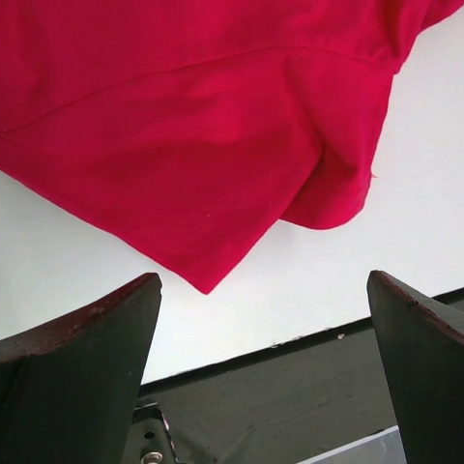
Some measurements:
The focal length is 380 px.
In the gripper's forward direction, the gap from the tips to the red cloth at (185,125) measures 2.7 in.
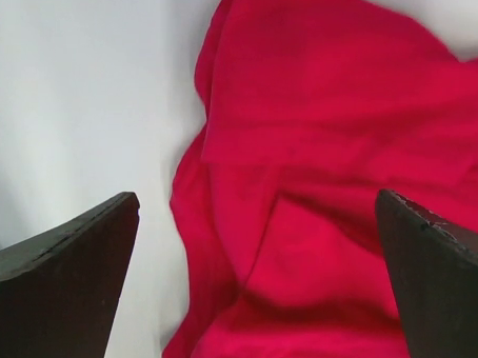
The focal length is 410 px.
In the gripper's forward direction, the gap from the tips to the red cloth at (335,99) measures 3.7 in.
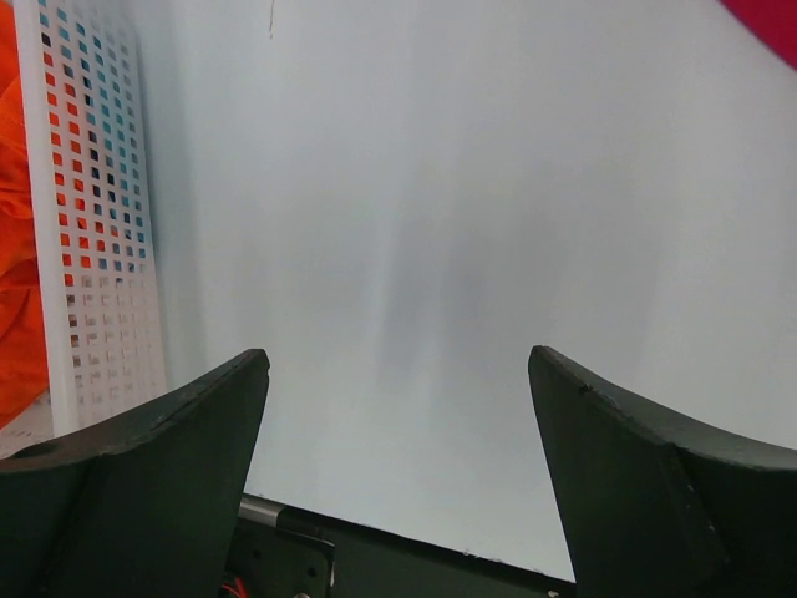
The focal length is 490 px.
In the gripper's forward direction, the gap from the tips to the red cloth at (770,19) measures 6.6 in.
